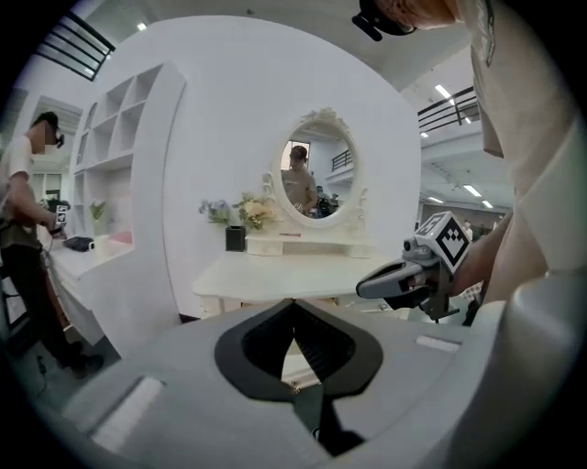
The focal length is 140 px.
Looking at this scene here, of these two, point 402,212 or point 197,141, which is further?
point 402,212

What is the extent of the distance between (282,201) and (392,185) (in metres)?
0.815

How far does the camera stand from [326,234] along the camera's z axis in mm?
842

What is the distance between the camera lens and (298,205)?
80.6cm

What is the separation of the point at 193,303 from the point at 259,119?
1.343m

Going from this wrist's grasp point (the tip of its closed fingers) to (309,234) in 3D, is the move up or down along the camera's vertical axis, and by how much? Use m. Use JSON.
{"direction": "up", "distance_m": 0.052}

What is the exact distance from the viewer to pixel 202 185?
0.708 metres

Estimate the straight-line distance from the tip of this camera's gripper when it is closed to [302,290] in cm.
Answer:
34.3

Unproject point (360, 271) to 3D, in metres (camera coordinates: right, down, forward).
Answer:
(0.314, 0.178, 0.600)

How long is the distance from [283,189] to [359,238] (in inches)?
22.96

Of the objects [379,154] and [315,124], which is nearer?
[315,124]

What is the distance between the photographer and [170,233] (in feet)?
2.444

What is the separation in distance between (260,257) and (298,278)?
0.242 meters

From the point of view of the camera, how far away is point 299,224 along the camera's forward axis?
804 millimetres

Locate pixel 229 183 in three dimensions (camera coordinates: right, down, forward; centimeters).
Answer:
(-36.5, -28.6, 72.4)

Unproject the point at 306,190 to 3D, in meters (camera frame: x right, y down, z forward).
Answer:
(0.077, -0.255, 0.800)

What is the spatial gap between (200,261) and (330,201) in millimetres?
925

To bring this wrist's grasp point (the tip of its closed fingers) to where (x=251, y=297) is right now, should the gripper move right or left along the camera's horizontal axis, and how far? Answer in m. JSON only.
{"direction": "left", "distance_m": 0.131}

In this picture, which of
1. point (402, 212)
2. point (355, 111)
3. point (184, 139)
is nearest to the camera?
point (184, 139)

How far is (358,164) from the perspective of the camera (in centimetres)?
78.3

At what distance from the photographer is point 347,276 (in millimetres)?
550

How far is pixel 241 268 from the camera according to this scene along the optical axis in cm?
53.2

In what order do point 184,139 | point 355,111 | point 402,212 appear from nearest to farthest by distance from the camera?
1. point 184,139
2. point 355,111
3. point 402,212

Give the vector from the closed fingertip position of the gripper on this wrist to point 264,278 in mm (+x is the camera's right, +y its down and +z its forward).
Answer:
(-113, 110, 369)

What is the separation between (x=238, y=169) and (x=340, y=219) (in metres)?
0.676

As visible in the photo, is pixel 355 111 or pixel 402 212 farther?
pixel 402 212

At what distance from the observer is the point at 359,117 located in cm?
72.5
